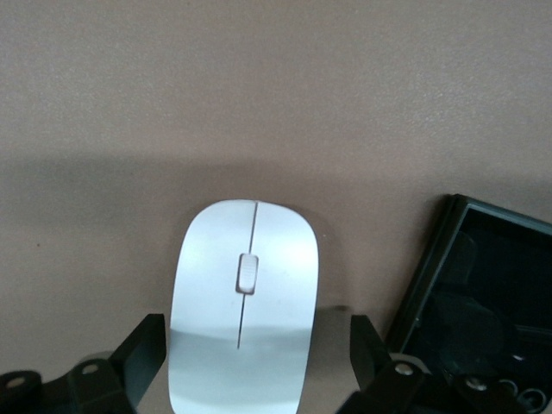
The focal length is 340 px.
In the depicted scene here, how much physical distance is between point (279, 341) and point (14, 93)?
0.487ft

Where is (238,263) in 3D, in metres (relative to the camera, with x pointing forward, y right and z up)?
(0.128, -0.015, -0.020)

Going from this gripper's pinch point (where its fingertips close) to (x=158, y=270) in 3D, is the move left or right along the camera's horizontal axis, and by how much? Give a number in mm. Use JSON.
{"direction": "left", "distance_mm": 44}

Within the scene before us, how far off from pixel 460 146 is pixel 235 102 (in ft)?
0.317

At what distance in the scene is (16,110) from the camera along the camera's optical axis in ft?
0.456

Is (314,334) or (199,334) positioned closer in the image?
(199,334)

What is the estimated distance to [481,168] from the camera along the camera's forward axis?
14.2cm

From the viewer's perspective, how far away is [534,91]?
0.137 metres

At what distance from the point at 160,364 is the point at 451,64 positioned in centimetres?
17.9

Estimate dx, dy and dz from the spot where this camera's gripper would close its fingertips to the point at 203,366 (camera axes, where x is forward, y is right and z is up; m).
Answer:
(-0.032, -0.020, 0.000)

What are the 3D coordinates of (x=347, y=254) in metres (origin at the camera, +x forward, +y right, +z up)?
(0.149, 0.030, -0.019)

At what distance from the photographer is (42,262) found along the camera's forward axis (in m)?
0.151

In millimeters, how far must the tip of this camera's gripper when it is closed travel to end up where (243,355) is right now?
34

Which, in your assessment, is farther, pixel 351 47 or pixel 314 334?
pixel 314 334

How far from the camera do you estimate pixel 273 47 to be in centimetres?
13.4

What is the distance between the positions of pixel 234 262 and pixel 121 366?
53 mm

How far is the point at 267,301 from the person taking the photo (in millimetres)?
128

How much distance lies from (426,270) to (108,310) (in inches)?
5.72

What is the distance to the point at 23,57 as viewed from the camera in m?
0.135

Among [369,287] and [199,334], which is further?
[369,287]

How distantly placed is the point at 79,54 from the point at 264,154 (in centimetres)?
8.5

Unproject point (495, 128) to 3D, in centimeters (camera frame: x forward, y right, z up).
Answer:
(13.9, 9.1, 3.5)

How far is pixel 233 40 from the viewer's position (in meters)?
0.134

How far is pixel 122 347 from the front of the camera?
124mm
